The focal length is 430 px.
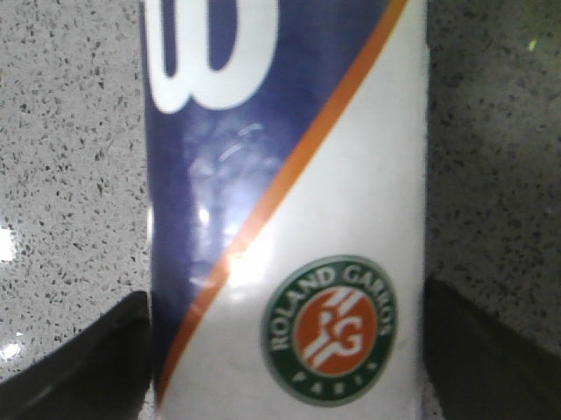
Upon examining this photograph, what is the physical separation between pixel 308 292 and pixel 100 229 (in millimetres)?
117

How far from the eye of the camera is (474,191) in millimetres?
143

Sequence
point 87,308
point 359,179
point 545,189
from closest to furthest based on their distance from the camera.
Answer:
point 359,179 < point 545,189 < point 87,308

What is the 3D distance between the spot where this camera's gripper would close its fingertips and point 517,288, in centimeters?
8.1

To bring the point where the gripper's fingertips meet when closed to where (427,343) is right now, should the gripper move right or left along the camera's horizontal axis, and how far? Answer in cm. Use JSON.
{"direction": "right", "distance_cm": 3.2}

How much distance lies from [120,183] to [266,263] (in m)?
0.10

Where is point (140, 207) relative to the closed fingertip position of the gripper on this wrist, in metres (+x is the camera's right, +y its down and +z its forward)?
(-0.056, -0.029, 0.052)

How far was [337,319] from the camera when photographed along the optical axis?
0.250ft

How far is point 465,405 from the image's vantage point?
8.6 cm

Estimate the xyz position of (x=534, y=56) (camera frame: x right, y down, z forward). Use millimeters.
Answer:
(80, -45, 136)

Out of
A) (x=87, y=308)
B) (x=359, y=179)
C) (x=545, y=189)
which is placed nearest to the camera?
(x=359, y=179)

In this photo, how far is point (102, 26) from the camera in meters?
0.17

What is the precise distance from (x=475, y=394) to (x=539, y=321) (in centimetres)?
7.8

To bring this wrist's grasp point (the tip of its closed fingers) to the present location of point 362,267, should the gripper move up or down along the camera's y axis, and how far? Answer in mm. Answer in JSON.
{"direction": "up", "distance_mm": 20}

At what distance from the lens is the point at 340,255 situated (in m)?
0.07

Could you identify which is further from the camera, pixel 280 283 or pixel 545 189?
pixel 545 189

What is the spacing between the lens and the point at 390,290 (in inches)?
3.11

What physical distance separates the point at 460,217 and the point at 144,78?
0.11 m

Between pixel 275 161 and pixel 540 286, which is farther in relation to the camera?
pixel 540 286

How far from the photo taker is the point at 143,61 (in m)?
0.09

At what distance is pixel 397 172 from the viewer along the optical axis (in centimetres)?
7.8

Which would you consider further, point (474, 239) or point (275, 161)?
point (474, 239)

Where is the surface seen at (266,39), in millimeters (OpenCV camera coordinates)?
(-2, -30, 80)

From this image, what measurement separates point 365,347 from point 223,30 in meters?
0.06

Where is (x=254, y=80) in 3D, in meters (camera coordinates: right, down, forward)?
(-0.004, -0.023, 0.082)

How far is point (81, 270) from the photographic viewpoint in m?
0.18

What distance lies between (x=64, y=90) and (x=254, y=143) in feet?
0.40
